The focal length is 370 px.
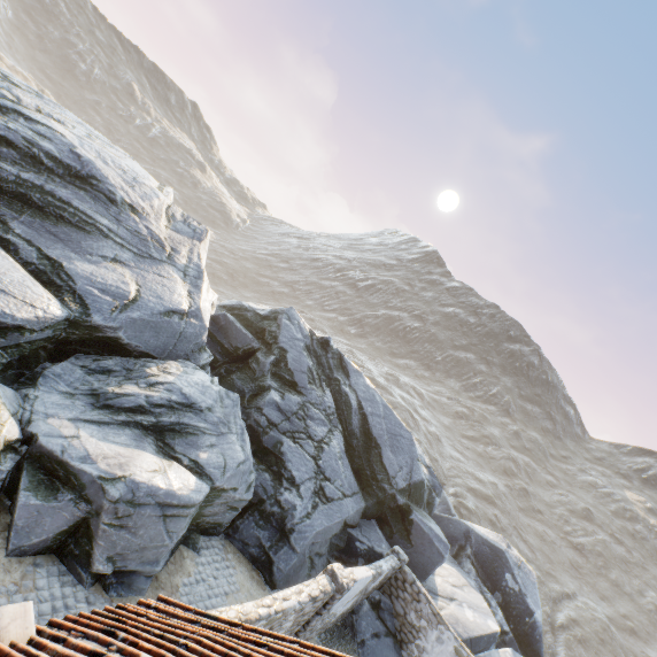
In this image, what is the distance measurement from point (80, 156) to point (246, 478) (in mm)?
13393

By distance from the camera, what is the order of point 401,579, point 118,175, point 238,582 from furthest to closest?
1. point 118,175
2. point 401,579
3. point 238,582

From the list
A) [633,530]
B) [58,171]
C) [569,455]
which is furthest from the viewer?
[569,455]

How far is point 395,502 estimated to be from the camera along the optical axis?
17284 mm

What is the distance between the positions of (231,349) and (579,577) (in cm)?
5172

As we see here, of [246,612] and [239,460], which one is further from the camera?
[239,460]

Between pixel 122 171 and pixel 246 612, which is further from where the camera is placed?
pixel 122 171

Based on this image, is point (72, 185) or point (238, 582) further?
point (72, 185)

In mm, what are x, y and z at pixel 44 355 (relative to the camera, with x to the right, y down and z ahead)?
(-8484, 815, 10637)

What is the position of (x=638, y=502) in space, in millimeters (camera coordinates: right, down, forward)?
(59079, 33406, 72338)

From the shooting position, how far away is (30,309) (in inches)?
350

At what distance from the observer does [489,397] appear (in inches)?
3160

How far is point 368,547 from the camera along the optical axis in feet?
52.1

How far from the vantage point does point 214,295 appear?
20.8m

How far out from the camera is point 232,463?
11.5 m

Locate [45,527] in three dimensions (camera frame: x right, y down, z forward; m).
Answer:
(-6.06, 4.27, 7.61)

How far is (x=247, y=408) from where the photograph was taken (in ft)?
53.1

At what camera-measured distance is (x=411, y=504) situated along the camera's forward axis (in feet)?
60.1

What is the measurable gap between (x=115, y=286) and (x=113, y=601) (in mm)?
8793

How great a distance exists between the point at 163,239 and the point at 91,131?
7.76 meters

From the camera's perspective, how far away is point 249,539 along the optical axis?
13.0m

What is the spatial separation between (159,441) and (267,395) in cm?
597

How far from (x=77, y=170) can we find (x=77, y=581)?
13.2 m
